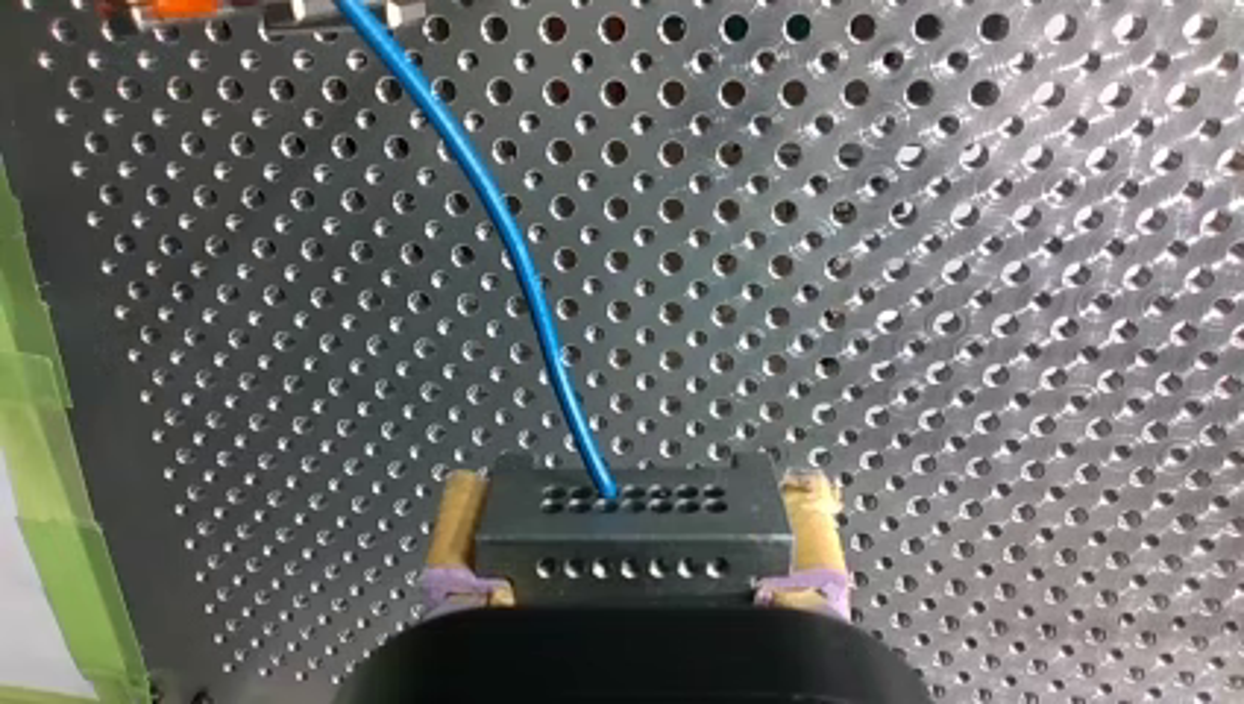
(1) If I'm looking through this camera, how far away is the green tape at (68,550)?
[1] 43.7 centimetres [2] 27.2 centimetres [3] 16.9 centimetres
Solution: 1
